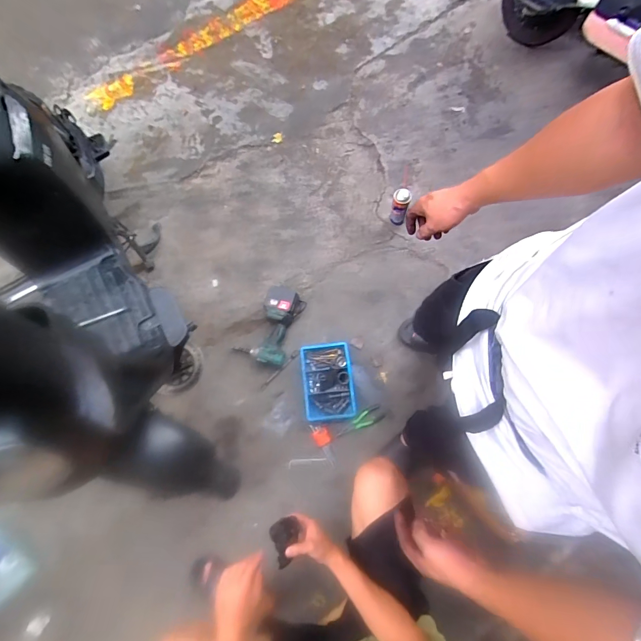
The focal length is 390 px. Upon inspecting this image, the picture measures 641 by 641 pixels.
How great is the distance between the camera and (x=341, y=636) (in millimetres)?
1128

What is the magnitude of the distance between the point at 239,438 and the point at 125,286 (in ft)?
2.025

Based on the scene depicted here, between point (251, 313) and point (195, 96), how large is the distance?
3.442 feet

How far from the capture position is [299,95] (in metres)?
1.730

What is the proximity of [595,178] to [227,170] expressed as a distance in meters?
1.511

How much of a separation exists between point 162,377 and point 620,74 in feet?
6.770

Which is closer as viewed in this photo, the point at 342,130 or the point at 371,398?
the point at 371,398

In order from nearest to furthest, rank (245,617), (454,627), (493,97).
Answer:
(245,617) < (454,627) < (493,97)

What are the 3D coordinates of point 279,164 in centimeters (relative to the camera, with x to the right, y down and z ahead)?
(-17.5, -66.7, 166.6)

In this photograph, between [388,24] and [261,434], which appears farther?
[388,24]

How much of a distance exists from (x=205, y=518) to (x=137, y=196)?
1.276m

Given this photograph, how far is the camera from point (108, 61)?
5.754 ft

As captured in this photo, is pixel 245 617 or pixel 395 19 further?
pixel 395 19

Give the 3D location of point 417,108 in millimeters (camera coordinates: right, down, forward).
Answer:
(415, -904, 1660)

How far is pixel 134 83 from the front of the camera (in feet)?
5.673

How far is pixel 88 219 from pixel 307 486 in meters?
1.053

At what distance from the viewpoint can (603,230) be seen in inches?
11.04

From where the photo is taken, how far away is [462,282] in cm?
63.9

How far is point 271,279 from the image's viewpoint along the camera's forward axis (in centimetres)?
153.1

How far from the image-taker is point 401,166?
1.605 metres

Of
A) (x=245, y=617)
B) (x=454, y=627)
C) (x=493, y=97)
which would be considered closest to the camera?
(x=245, y=617)

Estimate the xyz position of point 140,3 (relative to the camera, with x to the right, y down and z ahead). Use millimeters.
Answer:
(-858, -1509, 1857)

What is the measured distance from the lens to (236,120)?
1.709m
